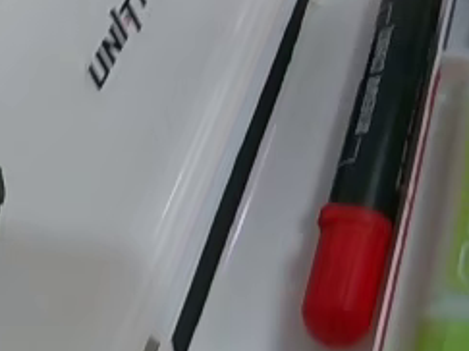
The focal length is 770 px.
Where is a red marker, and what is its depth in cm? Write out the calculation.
Pixel: (369, 153)
Endpoints: (341, 150), (404, 164)
Apparent span = sqrt((404 - 341)^2 + (164 - 150)^2) = 65 px
Physical span: about 1.7 cm
Distance from the camera = focal length * physical span / apparent span = 770 * 1.7 / 65 = 20.1 cm
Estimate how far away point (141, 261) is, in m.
0.19
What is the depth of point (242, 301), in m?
0.20
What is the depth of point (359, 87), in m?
0.23
